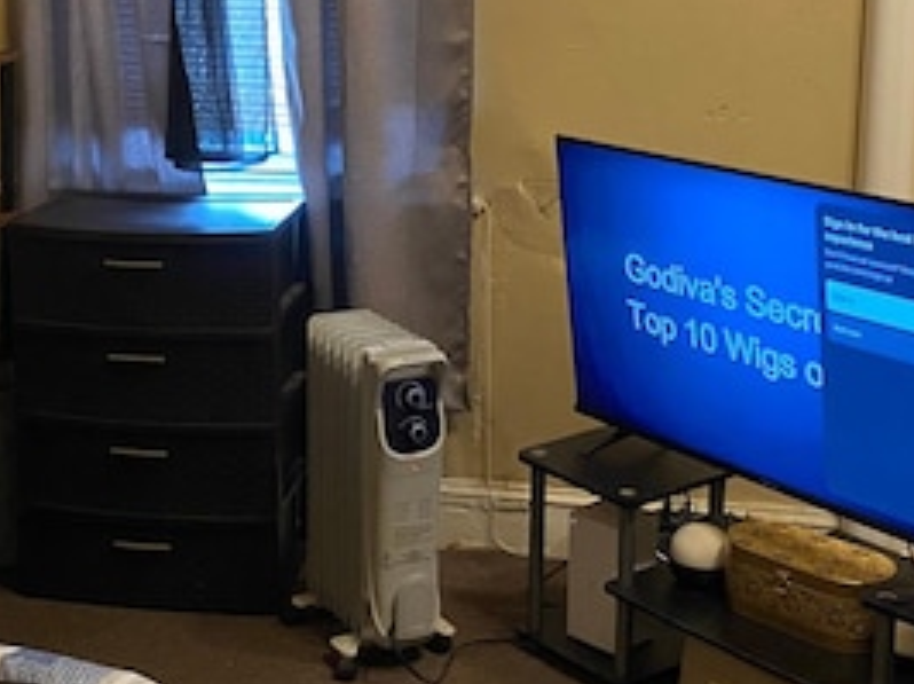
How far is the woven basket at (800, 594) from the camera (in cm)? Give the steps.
Edge pixels: (731, 525), (890, 579)
Real size ~ 27.8 cm
Apparent size = sqrt((890 - 731)**2 + (579 - 525)**2) = 168 px
Focal length ~ 1750 px
Distance = focal length * real size / apparent size = 1750 * 27.8 / 168 = 289.6 cm
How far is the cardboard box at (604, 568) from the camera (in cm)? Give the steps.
Edge pixels: (613, 506), (605, 654)
Real size ~ 27.6 cm
Apparent size = sqrt((613 - 605)**2 + (654 - 506)**2) = 148 px
Distance = focal length * real size / apparent size = 1750 * 27.6 / 148 = 326.4 cm
